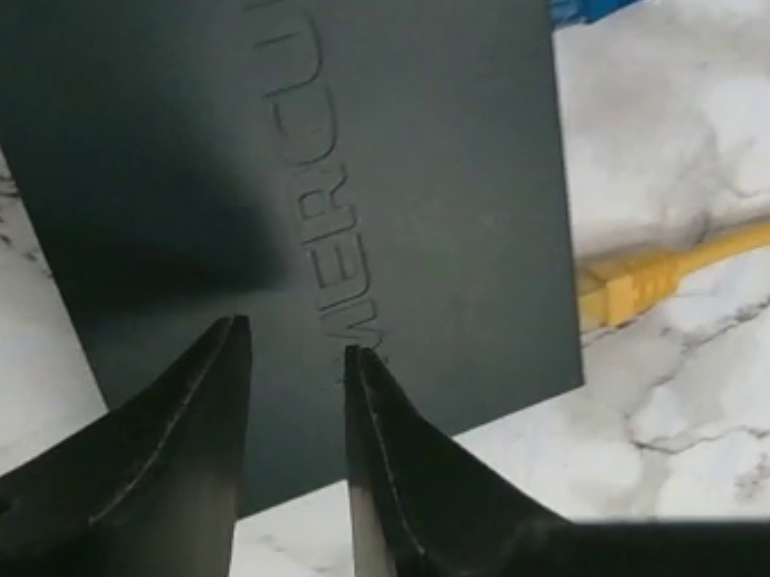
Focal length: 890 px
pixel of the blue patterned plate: not found
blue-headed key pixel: not found
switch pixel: (269, 39)
